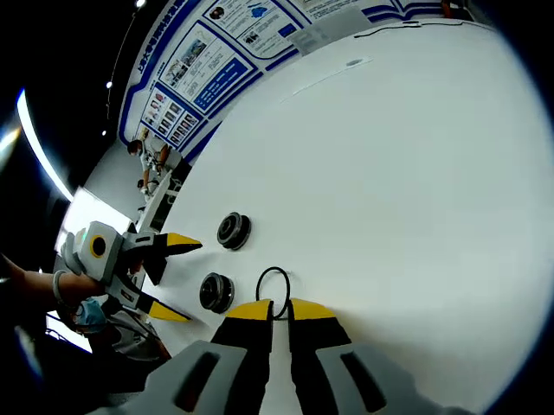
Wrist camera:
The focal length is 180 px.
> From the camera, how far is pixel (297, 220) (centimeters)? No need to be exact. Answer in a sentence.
Pixel (297, 220) is at a depth of 17 centimeters.
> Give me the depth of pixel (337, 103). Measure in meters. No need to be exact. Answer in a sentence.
The camera sees pixel (337, 103) at a depth of 0.23 meters.
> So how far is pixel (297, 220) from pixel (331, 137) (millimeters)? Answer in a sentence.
A string stretched from pixel (297, 220) to pixel (331, 137) would measure 111 millimeters.
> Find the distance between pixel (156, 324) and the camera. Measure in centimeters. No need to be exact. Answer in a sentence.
Looking through the camera, pixel (156, 324) is about 26 centimeters away.
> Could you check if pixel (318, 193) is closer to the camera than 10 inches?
yes
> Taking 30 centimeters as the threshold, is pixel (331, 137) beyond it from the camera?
no
